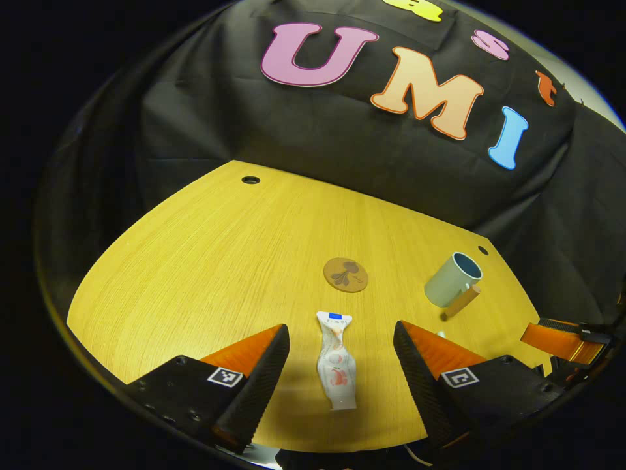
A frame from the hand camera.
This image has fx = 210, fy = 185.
- depth to the spot at pixel x=285, y=213 (centimetres): 48.3
- deeper object, the spot at pixel x=232, y=353 vs the spot at pixel x=478, y=199: spot at pixel x=478, y=199
- distance from camera to the spot at pixel x=328, y=184 (centimetres): 69.2
- front-most of the spot at pixel x=458, y=139, the spot at pixel x=173, y=176: spot at pixel x=458, y=139
- the spot at pixel x=315, y=234 distance to camera (centimetres): 44.9
